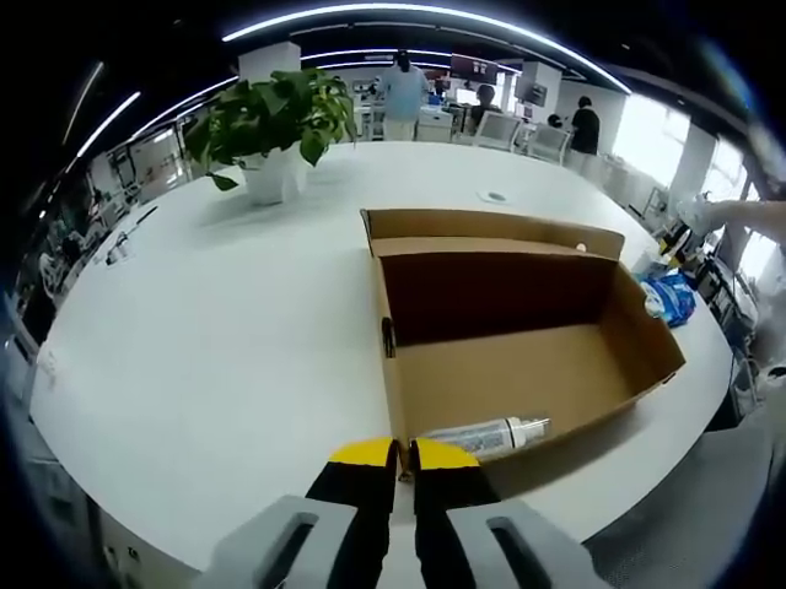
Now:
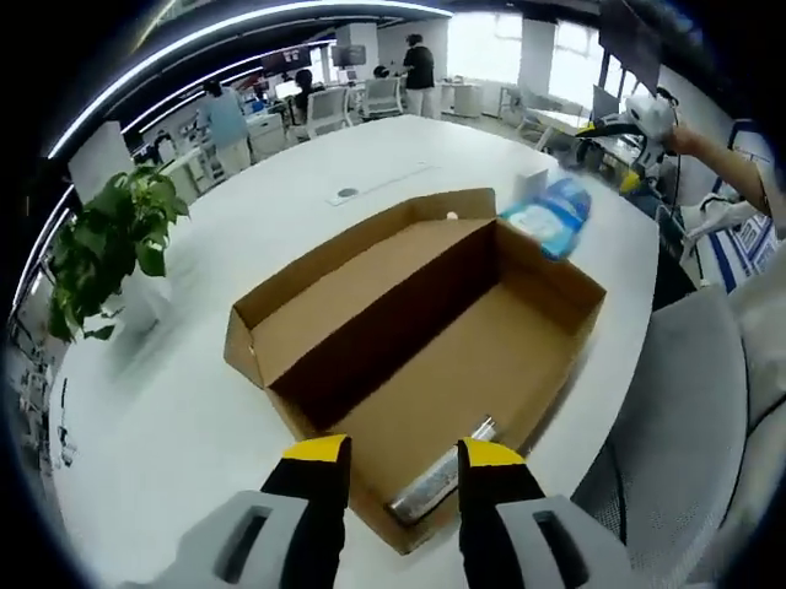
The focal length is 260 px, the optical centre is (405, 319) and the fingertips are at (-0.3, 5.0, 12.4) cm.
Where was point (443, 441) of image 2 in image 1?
[489, 414]
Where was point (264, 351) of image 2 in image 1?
[380, 247]
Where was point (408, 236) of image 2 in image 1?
[539, 244]
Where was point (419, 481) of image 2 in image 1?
[453, 429]
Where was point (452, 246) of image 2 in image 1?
[579, 256]
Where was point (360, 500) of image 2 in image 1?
[396, 409]
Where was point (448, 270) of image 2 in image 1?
[565, 278]
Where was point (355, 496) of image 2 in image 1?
[394, 401]
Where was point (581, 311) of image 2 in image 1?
[655, 375]
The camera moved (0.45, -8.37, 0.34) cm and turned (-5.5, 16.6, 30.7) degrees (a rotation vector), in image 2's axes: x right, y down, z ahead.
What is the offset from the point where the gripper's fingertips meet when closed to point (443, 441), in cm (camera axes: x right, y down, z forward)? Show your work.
In image 1: (489, 414)
Lens distortion: too large to triangulate
Depth ~ 22.6 cm
Right of the camera ~ 3.7 cm
Down from the camera ~ 11.6 cm
From the fingertips = (right, down, depth) - fingertips = (3.7, 11.6, 22.6) - (-0.3, 5.0, 12.4) = (4.0, 6.6, 10.2) cm
Between the fingers? no
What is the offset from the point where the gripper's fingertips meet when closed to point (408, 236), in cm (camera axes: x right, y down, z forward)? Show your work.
In image 1: (539, 244)
Lens distortion: too large to triangulate
Depth ~ 33.6 cm
Right of the camera ~ 0.4 cm
Down from the camera ~ -11.2 cm
From the fingertips = (right, down, depth) - fingertips = (0.4, -11.2, 33.6) - (-0.3, 5.0, 12.4) = (0.7, -16.2, 21.2) cm
Between the fingers? no
